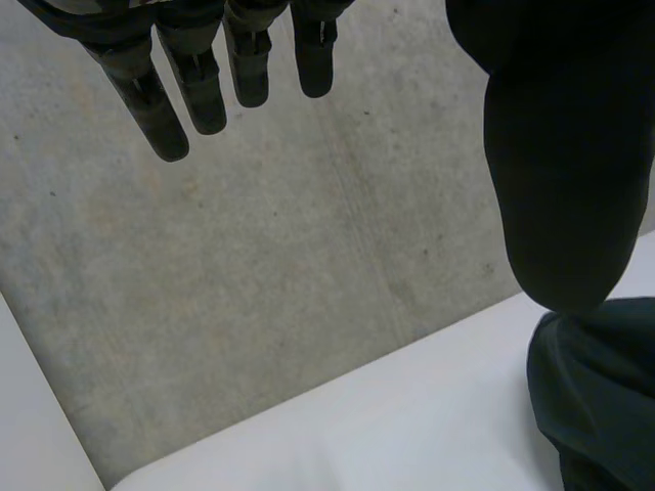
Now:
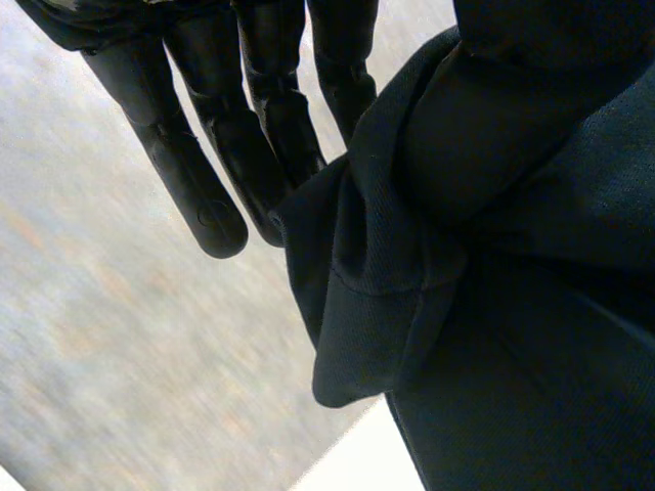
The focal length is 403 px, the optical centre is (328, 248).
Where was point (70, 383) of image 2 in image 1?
[83, 253]
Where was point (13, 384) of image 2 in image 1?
[35, 236]
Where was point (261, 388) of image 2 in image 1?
[250, 318]
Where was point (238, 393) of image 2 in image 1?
[228, 315]
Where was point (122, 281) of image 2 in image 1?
[156, 178]
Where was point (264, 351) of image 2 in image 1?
[263, 286]
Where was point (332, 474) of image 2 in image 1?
[287, 415]
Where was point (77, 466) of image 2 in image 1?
[68, 328]
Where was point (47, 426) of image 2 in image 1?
[53, 283]
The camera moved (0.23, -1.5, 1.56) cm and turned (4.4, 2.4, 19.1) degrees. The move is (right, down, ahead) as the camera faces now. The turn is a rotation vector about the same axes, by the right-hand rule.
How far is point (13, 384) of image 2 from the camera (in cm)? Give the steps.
Match in image 1: (35, 236)
Lens distortion: small
With the camera's turn undone = (35, 236) rotated by (-4.4, -2.4, -19.1) degrees = (24, 370)
Parallax in y = 370 - 384 = -14 px
Pixels from centre = 370 - 248 = 122 px
Depth = (focal length * move down - pixels from centre * move ahead) / parallax = (403 * (-1.5) - 122 * 1.56) / (-14) = (-604.5 - 190.32) / (-14) = -794.82 / (-14) = 56.8 cm
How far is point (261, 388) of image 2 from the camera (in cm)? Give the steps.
Match in image 1: (250, 318)
Lens distortion: small
With the camera's turn undone = (250, 318) rotated by (-4.4, -2.4, -19.1) degrees = (264, 376)
Parallax in y = 376 - 388 = -12 px
Pixels from centre = 376 - 248 = 128 px
Depth = (focal length * move down - pixels from centre * move ahead) / parallax = (403 * (-1.5) - 128 * 1.56) / (-12) = (-604.5 - 199.68) / (-12) = -804.18 / (-12) = 67.0 cm
